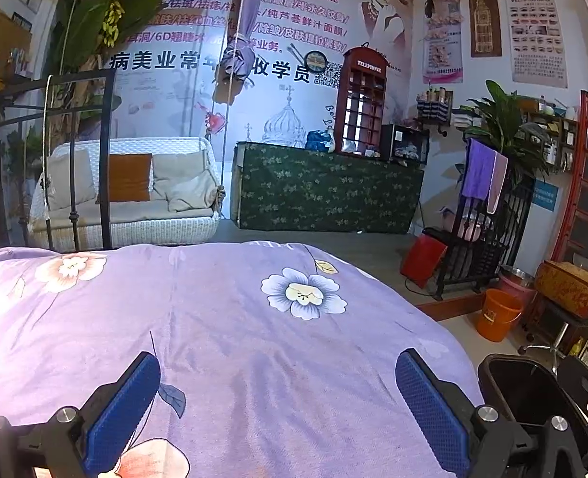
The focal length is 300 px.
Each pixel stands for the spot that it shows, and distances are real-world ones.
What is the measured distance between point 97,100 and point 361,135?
2.60 metres

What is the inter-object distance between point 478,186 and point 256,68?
7.069ft

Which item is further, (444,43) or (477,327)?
(444,43)

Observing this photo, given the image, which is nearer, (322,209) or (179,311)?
(179,311)

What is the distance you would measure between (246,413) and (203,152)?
1.83 m

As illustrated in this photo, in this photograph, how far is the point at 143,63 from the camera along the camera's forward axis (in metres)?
2.06

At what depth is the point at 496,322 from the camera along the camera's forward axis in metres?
1.46

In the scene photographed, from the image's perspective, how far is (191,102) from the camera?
2.36 m

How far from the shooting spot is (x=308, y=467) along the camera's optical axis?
7.42 inches

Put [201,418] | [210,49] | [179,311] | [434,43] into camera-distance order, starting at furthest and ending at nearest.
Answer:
[434,43] → [210,49] → [179,311] → [201,418]

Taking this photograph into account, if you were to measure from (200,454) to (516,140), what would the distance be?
263.8 cm

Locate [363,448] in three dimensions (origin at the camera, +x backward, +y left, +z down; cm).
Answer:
(-21.2, -6.6, 18.6)

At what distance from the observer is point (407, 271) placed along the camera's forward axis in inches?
75.95

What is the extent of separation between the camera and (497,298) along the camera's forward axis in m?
1.60

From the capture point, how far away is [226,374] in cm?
29.8

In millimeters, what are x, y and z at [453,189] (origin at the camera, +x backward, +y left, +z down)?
(-2623, -1593, -532)

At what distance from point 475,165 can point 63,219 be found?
7.378ft

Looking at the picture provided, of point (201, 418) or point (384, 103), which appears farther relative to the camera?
point (384, 103)

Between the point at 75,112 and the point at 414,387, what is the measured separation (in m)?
1.08

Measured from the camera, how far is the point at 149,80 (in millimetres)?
2142

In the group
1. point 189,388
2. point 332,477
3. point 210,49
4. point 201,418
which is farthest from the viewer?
point 210,49

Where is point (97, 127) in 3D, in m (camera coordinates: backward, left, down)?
(-2.082, 1.734, -1.062)

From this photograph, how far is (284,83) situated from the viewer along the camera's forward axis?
259.0 centimetres
